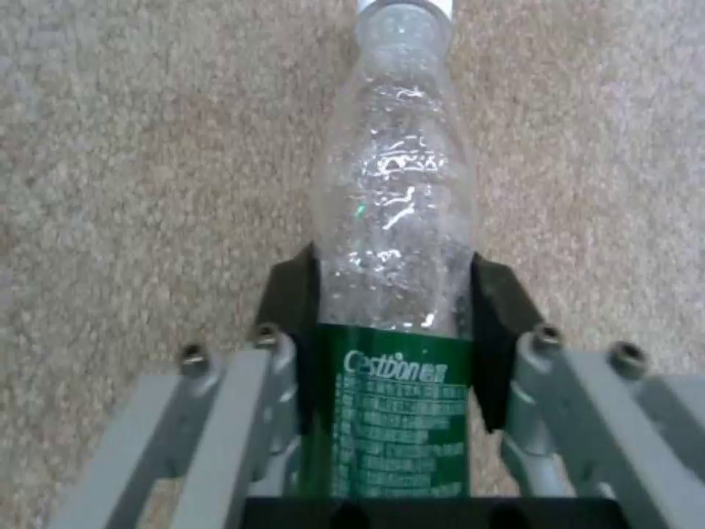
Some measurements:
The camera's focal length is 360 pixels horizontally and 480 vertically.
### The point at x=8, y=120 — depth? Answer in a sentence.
In camera coordinates, the point at x=8, y=120 has a depth of 11.1cm.

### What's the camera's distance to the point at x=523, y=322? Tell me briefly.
The scene depth at the point at x=523, y=322 is 9.2cm.

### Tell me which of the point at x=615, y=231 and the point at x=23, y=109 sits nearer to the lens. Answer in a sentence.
Of the point at x=615, y=231 and the point at x=23, y=109, the shallower in depth is the point at x=23, y=109.

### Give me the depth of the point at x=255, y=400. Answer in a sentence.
Along the camera's viewing axis, the point at x=255, y=400 is 6.8cm out.

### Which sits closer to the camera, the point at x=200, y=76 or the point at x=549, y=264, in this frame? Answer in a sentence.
Depth-wise, of the point at x=200, y=76 and the point at x=549, y=264, the nearer is the point at x=200, y=76.

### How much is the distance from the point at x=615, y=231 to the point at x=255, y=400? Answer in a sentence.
The distance from the point at x=615, y=231 to the point at x=255, y=400 is 19.8cm.

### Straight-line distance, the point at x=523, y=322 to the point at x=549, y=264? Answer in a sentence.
distance from the point at x=523, y=322 to the point at x=549, y=264 is roughly 9.7cm

